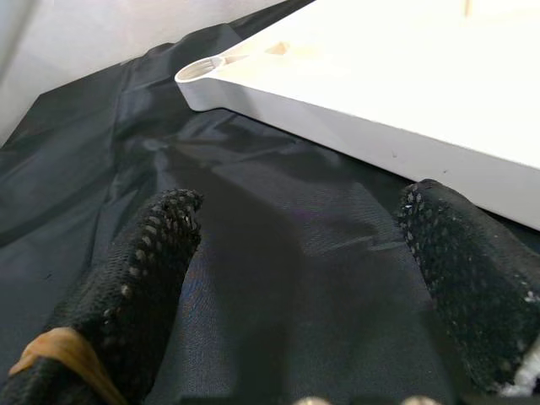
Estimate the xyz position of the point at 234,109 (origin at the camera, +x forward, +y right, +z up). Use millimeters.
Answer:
(311, -32, 81)

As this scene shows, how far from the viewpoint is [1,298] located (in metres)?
0.221

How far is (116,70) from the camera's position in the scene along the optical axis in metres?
0.541

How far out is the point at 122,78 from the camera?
1.622 feet

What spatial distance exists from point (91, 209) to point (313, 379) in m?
0.216

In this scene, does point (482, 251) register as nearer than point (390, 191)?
Yes

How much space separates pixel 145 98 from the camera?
40.9 cm

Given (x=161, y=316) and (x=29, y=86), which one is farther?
(x=29, y=86)

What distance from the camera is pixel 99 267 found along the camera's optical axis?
65 millimetres

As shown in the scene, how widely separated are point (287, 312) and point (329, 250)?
0.125 ft

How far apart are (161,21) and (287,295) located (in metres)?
0.558

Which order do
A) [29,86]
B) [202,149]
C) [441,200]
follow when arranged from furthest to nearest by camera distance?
[29,86]
[202,149]
[441,200]

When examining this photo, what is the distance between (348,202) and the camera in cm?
18.9

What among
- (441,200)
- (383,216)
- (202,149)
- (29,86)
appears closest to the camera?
(441,200)

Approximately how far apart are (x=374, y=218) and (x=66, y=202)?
25.5 centimetres

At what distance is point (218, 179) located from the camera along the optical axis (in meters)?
0.243

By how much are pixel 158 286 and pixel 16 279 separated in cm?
22.2

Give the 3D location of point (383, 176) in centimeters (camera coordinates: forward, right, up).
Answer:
(19.4, 6.4, 1.2)

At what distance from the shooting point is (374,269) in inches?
6.11

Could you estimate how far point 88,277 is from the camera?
63 millimetres

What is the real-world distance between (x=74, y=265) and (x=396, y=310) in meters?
0.200

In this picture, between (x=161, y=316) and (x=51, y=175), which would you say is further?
(x=51, y=175)

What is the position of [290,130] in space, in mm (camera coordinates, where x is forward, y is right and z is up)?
(252, 15, 50)
